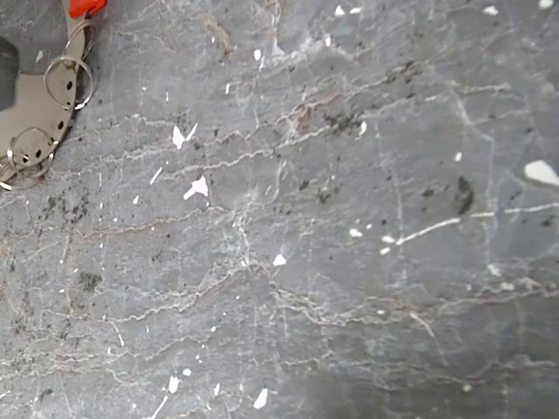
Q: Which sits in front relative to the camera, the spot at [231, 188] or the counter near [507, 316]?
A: the counter near [507, 316]
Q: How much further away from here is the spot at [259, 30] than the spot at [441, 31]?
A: 1.1 inches
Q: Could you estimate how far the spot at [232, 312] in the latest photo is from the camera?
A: 7.0 inches
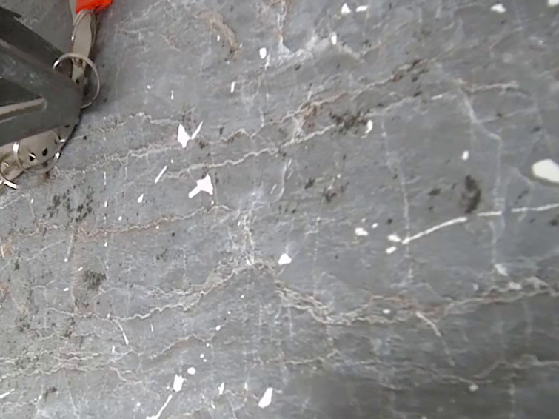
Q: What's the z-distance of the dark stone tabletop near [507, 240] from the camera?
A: 6.0 inches
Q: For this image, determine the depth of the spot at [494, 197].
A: 6.2 inches
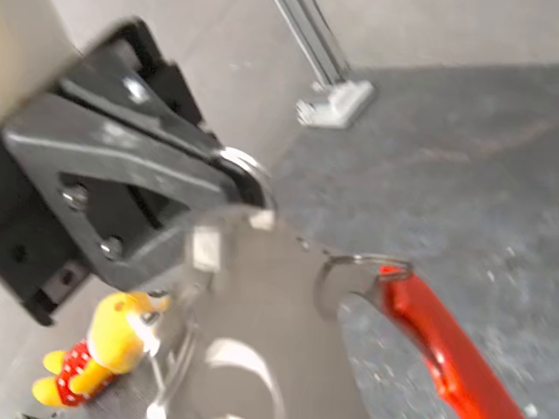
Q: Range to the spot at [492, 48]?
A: 25.0 inches
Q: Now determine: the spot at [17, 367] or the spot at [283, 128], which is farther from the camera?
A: the spot at [283, 128]
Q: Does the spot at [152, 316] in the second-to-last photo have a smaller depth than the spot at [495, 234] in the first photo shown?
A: no
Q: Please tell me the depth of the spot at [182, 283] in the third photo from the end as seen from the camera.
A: 7.4 inches
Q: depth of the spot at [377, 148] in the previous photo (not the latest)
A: 6.9 inches
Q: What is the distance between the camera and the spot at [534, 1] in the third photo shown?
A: 22.3 inches
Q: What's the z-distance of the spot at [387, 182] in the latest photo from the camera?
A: 23.3 inches
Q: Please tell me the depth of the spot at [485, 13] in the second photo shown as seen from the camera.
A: 6.9 inches
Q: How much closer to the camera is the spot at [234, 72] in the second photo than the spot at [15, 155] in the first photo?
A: 1.6 inches
